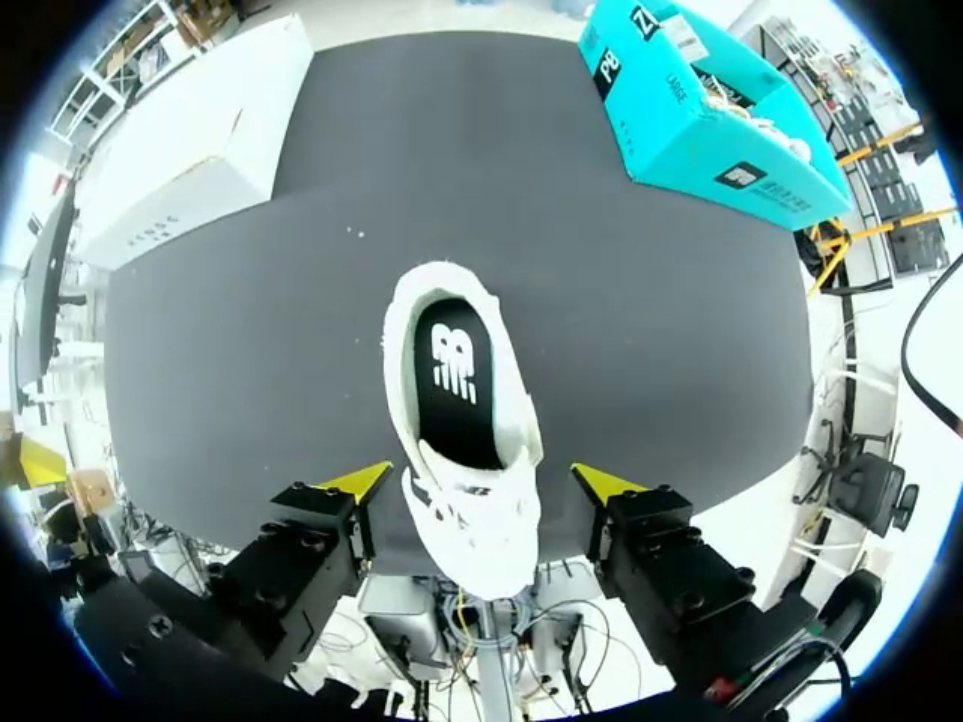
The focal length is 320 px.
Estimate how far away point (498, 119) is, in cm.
28.4
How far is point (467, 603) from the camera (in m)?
0.83
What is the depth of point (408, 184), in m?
0.28
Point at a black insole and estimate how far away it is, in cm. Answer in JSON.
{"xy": [453, 345], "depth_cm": 23.0}
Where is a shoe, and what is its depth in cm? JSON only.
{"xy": [459, 402], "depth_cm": 23.2}
